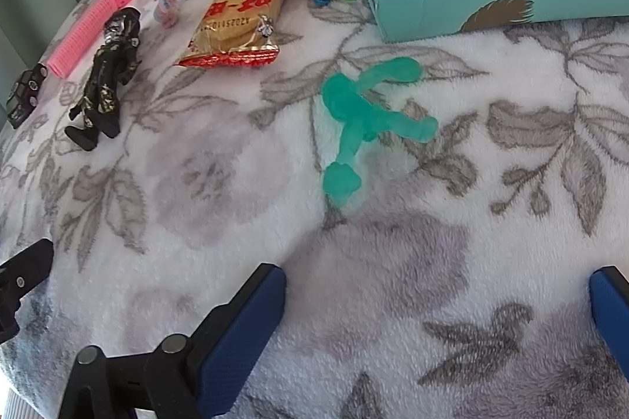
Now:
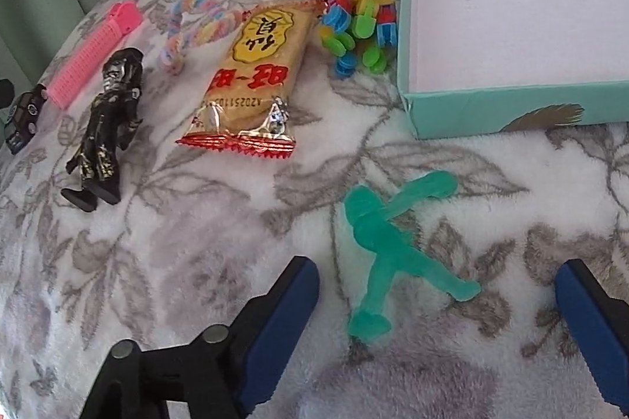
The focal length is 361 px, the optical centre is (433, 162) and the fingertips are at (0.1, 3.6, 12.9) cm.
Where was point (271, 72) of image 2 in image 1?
out of view
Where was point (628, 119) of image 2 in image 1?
[581, 16]
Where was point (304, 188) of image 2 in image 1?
[287, 88]
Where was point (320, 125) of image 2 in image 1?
[302, 41]
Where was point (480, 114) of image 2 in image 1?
[439, 9]
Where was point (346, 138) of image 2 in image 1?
[324, 48]
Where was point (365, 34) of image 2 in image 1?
out of view
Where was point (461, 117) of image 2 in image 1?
[422, 14]
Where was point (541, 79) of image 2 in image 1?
out of view
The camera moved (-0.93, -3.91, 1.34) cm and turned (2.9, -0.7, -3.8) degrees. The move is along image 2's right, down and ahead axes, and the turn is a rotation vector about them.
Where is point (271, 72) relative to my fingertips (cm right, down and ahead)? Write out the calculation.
In image 1: out of view, so can't triangulate
Depth ≈ 13.6 cm
Right of the camera ≈ -6.7 cm
Down from the camera ≈ -3.8 cm
From the fingertips = (right, down, depth) - fingertips = (-6.7, -3.8, 13.6) - (0.1, 3.6, 12.9) = (-6.8, -7.4, 0.7) cm
Between the fingers? no
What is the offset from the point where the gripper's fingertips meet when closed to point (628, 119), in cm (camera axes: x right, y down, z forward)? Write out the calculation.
In image 1: (581, 16)
Lens distortion: too large to triangulate
Depth ≈ 14.0 cm
Right of the camera ≈ 8.5 cm
Down from the camera ≈ -1.9 cm
From the fingertips = (right, down, depth) - fingertips = (8.5, -1.9, 14.0) - (0.1, 3.6, 12.9) = (8.4, -5.5, 1.1) cm
Between the fingers? no
